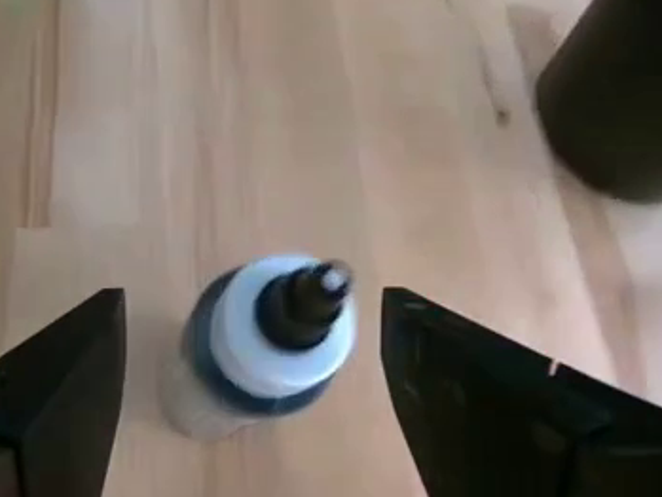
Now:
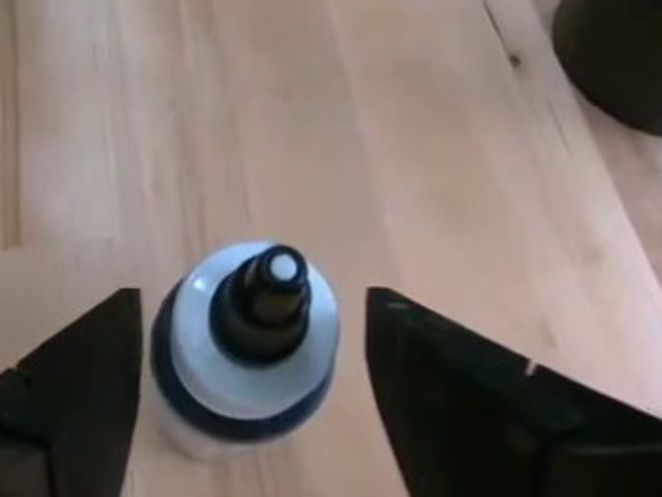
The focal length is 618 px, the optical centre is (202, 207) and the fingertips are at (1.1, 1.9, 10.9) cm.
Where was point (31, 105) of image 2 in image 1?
[67, 97]
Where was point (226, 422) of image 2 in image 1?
[249, 397]
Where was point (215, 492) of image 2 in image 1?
[202, 464]
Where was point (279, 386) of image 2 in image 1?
[302, 370]
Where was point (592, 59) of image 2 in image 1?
[568, 123]
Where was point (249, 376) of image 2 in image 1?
[278, 361]
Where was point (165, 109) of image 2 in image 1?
[188, 115]
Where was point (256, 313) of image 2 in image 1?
[301, 312]
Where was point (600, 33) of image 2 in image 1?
[578, 100]
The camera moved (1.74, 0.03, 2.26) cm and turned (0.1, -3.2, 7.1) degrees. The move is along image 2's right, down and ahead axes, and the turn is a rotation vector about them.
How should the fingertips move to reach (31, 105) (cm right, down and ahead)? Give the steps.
In image 1: (67, 97)
Lens distortion: small
Corrected for the turn = (67, 97) rotated by (-0.1, 3.2, -7.1) degrees = (90, 115)
Parallax in x = 90 - 31 = 59 px
Pixels from centre = 90 - 202 = -112 px
Depth = (focal length * move right - pixels from centre * move ahead) / parallax = (618 * 1.74 - (-112) * 2.26) / 59 = (1075.32 - (-253.12)) / 59 = 1328.44 / 59 = 22.5 cm
Right of the camera = (x - centre x) * depth / focal length = (31 - 202) * 22.5 / 618 = -6.2 cm
Down from the camera = (y - centre y) * depth / focal length = (105 - 207) * 22.5 / 618 = -3.7 cm
From the fingertips = (right, down, depth) - fingertips = (-6.2, -3.7, 22.5) - (1.1, 1.9, 10.9) = (-7.3, -5.6, 11.6) cm
If I closed now, would that point be between the fingertips? no
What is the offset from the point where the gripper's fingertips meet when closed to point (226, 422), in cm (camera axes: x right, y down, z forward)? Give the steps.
In image 1: (249, 397)
Lens distortion: small
Corrected for the turn = (249, 397) rotated by (-0.1, 3.2, -7.1) degrees = (307, 390)
Parallax in x = 307 - 226 = 81 px
Pixels from centre = 307 - 202 = 105 px
Depth = (focal length * move right - pixels from centre * move ahead) / parallax = (618 * 1.74 - 105 * 2.26) / 81 = (1075.32 - 237.3) / 81 = 838.02 / 81 = 10.3 cm
Right of the camera = (x - centre x) * depth / focal length = (226 - 202) * 10.3 / 618 = 0.4 cm
Down from the camera = (y - centre y) * depth / focal length = (422 - 207) * 10.3 / 618 = 3.6 cm
From the fingertips = (right, down, depth) - fingertips = (0.4, 3.6, 10.3) - (1.1, 1.9, 10.9) = (-0.7, 1.7, -0.6) cm
If I closed now, would that point be between the fingertips? maybe
